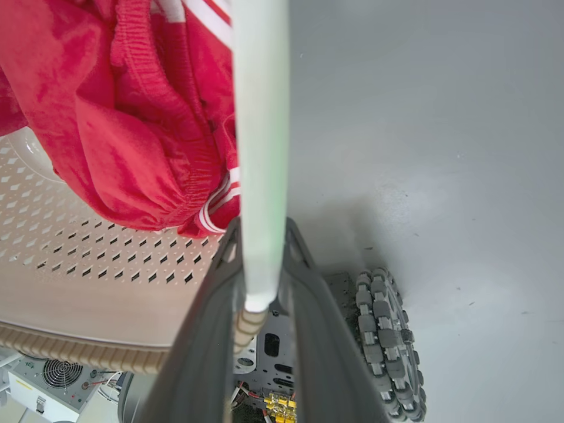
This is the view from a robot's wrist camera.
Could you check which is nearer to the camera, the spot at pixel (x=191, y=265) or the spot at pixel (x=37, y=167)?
The spot at pixel (x=191, y=265), by the look of it.
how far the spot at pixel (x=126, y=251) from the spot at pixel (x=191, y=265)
They're about 2.0 inches apart.
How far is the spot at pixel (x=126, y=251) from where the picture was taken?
The depth is 7.8 inches.
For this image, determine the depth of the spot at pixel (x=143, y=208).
I'd estimate 7.1 inches.
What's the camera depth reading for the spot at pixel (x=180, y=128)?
Depth: 6.9 inches.
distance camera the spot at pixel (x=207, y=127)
7.2 inches.
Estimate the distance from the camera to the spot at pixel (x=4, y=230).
The spot at pixel (x=4, y=230) sits about 7.7 inches away.
